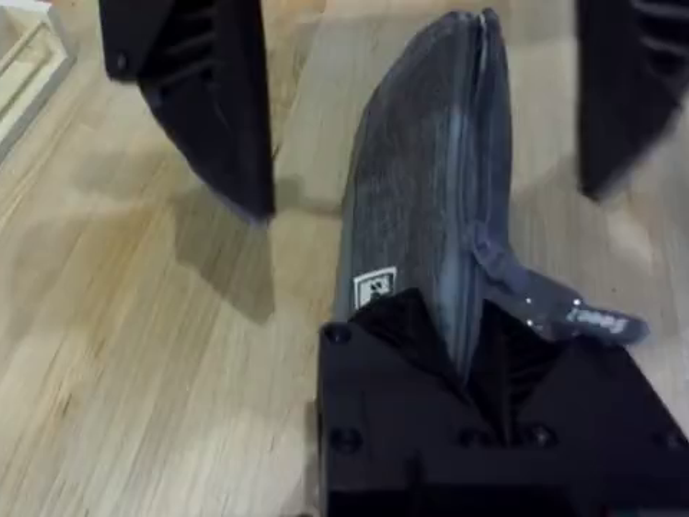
* **point column 310, row 102 distance from lens:** 34.7 cm
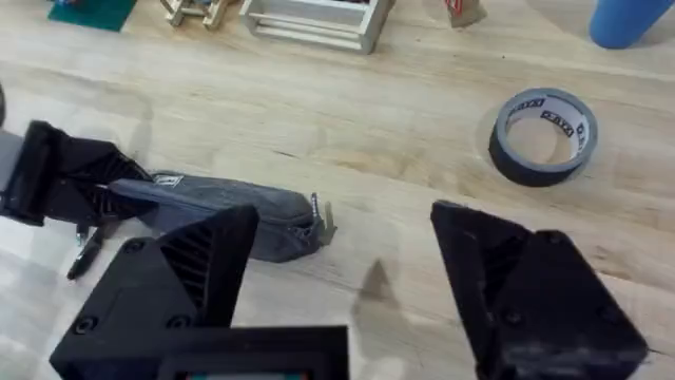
* **point column 24, row 268 distance from lens:** 51.2 cm
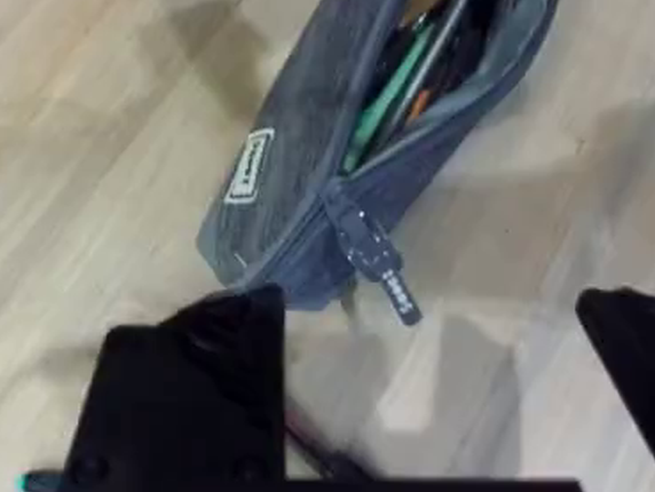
* **point column 270, row 135 distance from lens:** 30.0 cm
